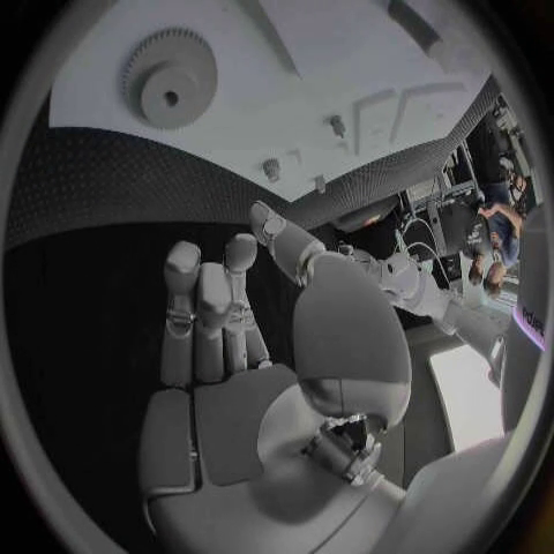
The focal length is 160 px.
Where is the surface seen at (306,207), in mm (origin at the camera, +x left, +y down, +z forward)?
(-100, -164, 437)

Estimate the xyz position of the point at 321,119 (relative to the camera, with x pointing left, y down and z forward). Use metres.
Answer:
(-0.054, -0.139, 0.134)

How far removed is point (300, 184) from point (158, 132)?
0.805ft

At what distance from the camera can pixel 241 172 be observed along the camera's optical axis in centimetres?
18.9

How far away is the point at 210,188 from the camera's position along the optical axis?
201mm

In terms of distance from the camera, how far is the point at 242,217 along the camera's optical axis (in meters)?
0.349

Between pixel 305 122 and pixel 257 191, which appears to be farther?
pixel 257 191

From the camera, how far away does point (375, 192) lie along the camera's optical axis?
456 mm

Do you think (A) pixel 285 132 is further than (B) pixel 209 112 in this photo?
Yes

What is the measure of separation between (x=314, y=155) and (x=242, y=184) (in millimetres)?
114

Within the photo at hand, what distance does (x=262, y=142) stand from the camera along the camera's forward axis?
15.1cm

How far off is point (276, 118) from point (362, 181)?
33.4 centimetres

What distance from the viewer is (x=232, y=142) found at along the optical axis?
136 mm

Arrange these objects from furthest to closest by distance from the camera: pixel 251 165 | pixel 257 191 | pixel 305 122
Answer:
1. pixel 257 191
2. pixel 251 165
3. pixel 305 122

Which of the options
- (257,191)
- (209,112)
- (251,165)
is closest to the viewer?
(209,112)

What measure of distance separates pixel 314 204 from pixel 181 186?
1.217 feet

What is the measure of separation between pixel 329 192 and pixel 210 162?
0.312 m

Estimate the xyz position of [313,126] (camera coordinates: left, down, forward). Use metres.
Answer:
(-0.046, -0.137, 0.143)

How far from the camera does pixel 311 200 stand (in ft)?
1.285

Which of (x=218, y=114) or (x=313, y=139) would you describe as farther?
(x=313, y=139)

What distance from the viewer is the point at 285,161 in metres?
0.196

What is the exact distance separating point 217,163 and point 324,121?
129 mm

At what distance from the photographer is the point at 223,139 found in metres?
0.127
